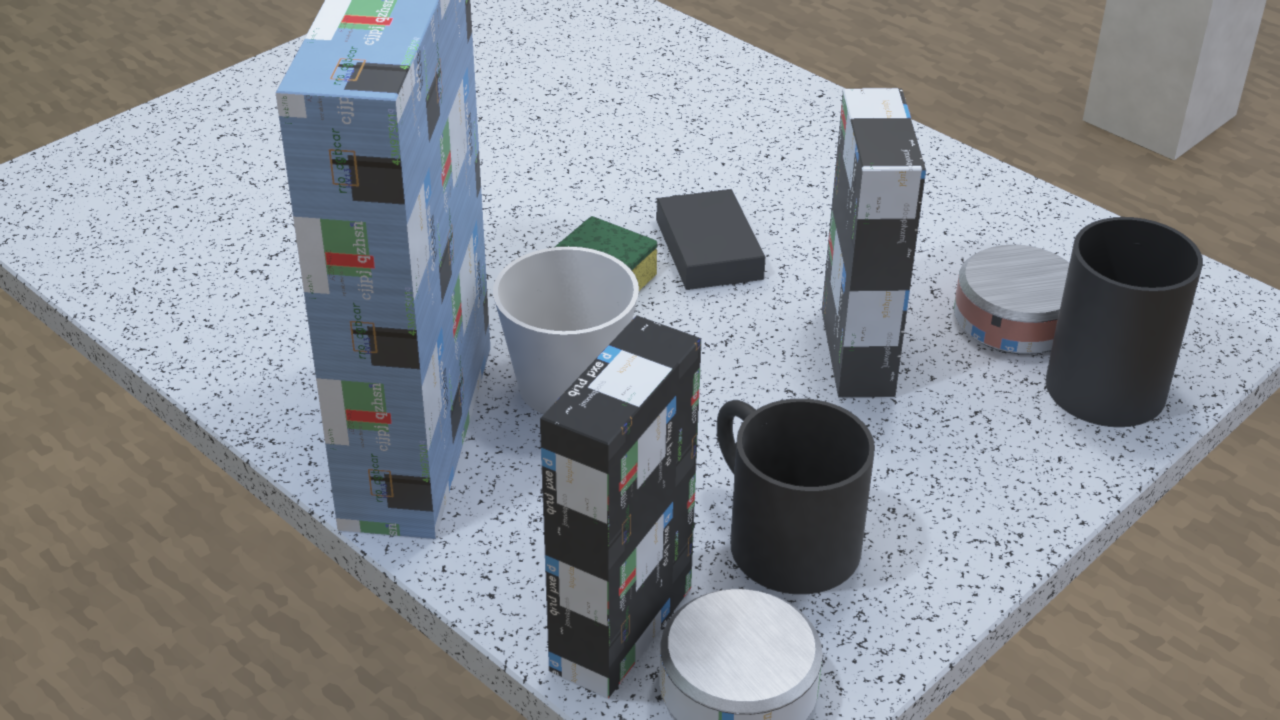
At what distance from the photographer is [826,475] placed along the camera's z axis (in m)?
1.012

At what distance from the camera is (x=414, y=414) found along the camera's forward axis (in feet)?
3.106

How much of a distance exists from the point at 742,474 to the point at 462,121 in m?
0.257

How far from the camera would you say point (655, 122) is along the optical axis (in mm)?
1368

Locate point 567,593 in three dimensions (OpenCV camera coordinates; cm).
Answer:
(-3.7, 11.9, 88.3)

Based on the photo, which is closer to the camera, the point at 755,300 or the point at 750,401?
the point at 750,401

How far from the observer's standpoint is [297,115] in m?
0.832

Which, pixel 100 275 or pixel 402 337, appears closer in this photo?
pixel 402 337

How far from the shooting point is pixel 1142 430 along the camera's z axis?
1.089 m

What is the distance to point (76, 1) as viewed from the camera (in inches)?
123.80

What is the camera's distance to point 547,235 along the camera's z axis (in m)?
1.247

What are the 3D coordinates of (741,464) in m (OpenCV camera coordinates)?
(0.056, 0.057, 0.948)

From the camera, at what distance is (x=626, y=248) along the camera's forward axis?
46.59 inches

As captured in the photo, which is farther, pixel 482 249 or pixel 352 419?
pixel 482 249

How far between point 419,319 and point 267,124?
1.667ft

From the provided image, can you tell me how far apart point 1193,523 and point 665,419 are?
1.446 m

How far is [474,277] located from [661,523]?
24.2cm
